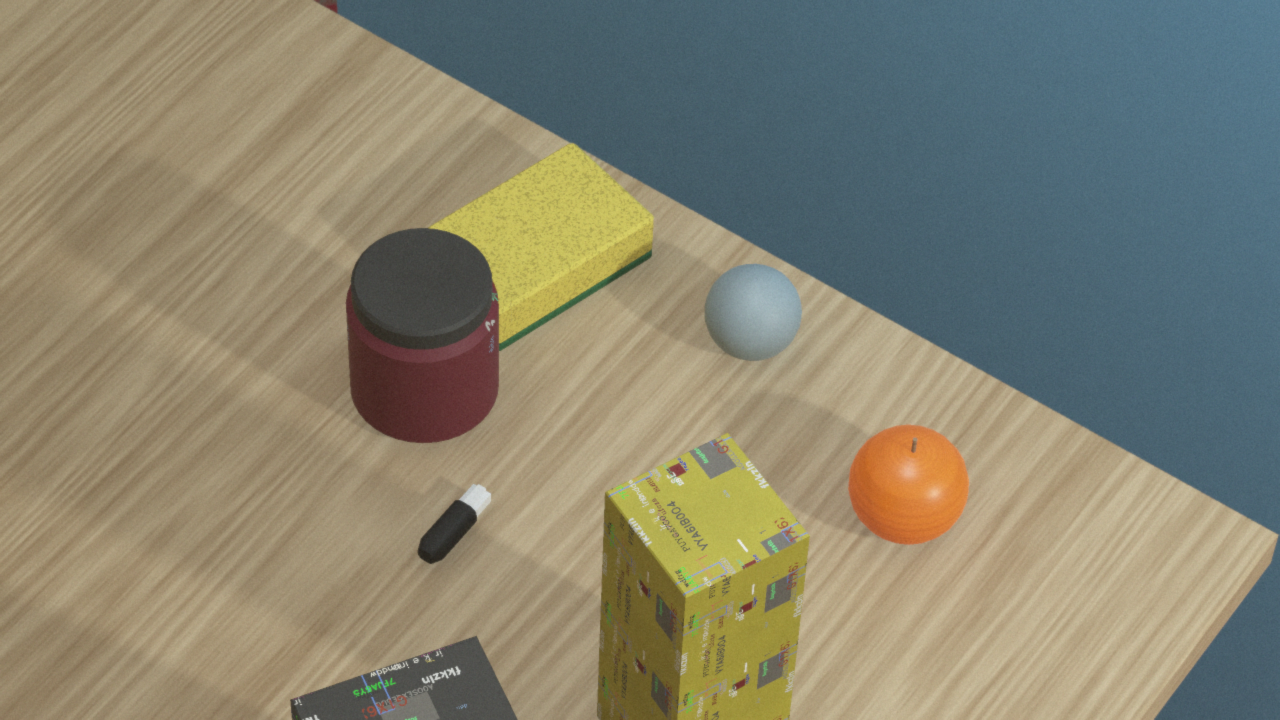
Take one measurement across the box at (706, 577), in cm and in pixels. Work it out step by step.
Actual size ≈ 10.1 cm
Edges: (602, 574), (804, 581)
Size in the image = √((804 - 602)² + (581 - 574)²) = 202 px
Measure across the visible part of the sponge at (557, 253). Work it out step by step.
Actual size ≈ 8.1 cm
Edges: (513, 177), (584, 298)
Size in the image = √((584 - 513)² + (298 - 177)²) = 140 px
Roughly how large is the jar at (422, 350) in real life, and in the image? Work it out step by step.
Actual size ≈ 11.7 cm
Edges: (422, 228), (422, 442)
Size in the image = 442 - 228 = 214 px
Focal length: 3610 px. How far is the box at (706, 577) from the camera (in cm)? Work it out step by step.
Depth = focal length × actual size / size in the image = 3610 × 10.1 / 202 = 180.5 cm
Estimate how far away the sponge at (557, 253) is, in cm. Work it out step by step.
Depth = focal length × actual size / size in the image = 3610 × 8.1 / 140 = 208.9 cm
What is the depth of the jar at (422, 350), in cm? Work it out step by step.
Depth = focal length × actual size / size in the image = 3610 × 11.7 / 214 = 197.4 cm
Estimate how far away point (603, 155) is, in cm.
271.4
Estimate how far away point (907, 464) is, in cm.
189.1
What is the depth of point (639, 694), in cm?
178.1
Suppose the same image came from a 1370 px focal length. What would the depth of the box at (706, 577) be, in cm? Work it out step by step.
Depth = focal length × actual size / size in the image = 1370 × 10.1 / 202 = 68.5 cm
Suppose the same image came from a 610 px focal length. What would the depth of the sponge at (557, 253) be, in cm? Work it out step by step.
Depth = focal length × actual size / size in the image = 610 × 8.1 / 140 = 35.3 cm
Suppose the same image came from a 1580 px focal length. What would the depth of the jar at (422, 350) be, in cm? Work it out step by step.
Depth = focal length × actual size / size in the image = 1580 × 11.7 / 214 = 86.4 cm
